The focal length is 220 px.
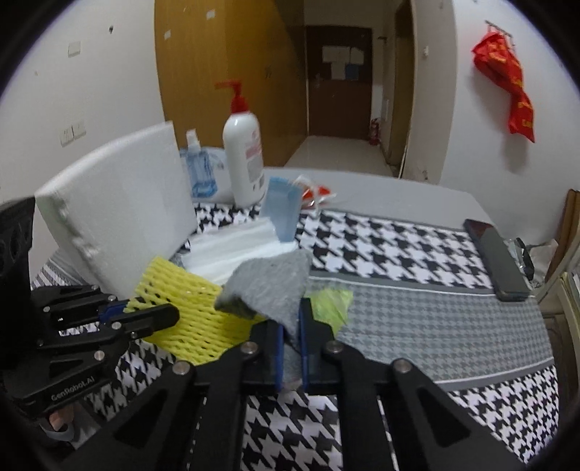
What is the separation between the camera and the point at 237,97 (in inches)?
9.89

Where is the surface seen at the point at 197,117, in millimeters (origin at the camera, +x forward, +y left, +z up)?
(1203, 620, 860)

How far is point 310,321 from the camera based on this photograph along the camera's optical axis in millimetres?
92

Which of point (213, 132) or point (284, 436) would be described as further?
point (213, 132)

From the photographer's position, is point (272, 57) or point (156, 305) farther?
point (272, 57)

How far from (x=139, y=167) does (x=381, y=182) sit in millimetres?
403

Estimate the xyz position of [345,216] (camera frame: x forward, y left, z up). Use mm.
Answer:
(313, -79, 43)

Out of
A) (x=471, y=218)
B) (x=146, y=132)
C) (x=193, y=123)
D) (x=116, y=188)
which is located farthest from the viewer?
(x=193, y=123)

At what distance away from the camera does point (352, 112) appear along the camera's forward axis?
299.1cm

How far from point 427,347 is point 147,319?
0.226 metres

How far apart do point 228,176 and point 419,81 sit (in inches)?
66.94

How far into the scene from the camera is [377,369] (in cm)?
6.7

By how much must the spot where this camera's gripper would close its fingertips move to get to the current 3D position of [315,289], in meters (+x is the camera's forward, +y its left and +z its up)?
(0.091, -0.024, -0.007)

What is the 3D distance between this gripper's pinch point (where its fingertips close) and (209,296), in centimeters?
6.9

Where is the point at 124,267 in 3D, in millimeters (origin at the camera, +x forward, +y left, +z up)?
(187, 176, -22)

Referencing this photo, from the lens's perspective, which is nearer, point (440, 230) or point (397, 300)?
point (397, 300)

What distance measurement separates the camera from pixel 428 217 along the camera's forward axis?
1.008 feet

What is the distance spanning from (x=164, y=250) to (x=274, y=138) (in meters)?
2.016

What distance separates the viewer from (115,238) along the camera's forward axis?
0.171 metres

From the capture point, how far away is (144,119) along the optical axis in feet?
3.460

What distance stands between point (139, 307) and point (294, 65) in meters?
3.072

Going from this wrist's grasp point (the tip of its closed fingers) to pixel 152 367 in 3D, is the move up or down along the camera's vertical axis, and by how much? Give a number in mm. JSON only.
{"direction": "down", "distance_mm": 76}

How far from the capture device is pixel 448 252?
0.246 meters

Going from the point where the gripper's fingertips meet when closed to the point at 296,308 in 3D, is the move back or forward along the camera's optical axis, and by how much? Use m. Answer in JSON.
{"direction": "back", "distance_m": 0.029}

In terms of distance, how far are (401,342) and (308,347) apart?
0.449 ft

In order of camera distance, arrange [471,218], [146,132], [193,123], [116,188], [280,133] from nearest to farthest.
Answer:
[116,188]
[146,132]
[471,218]
[193,123]
[280,133]

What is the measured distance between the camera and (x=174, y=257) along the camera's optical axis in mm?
265
